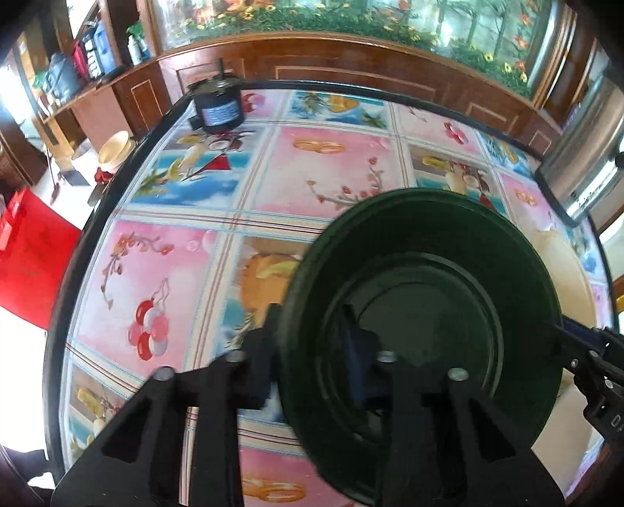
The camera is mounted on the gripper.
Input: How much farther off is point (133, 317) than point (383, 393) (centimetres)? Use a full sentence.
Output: Subtracting the depth of point (383, 393) from that of point (133, 317) gives 8 cm.
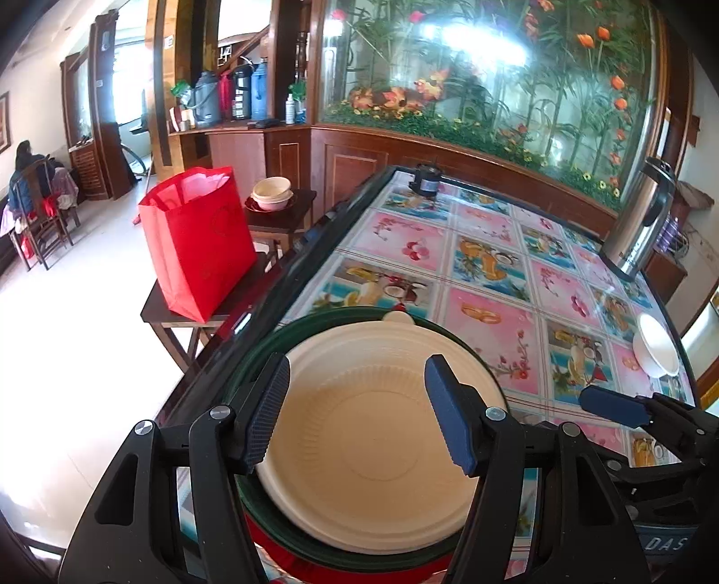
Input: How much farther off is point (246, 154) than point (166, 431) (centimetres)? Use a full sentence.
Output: Subtracting the depth of point (166, 431) from that of point (246, 154) gives 118 cm.
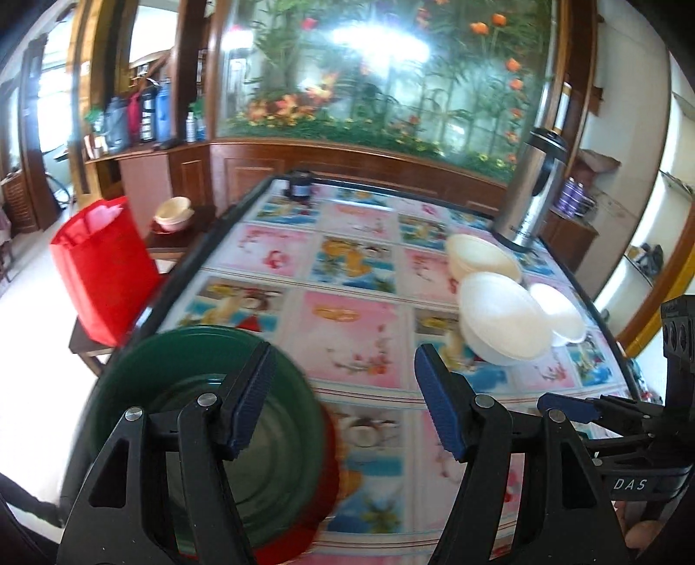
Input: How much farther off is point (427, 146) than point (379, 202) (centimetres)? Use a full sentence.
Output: Subtracting the depth of point (379, 202) from that of point (427, 146) gives 58 cm.
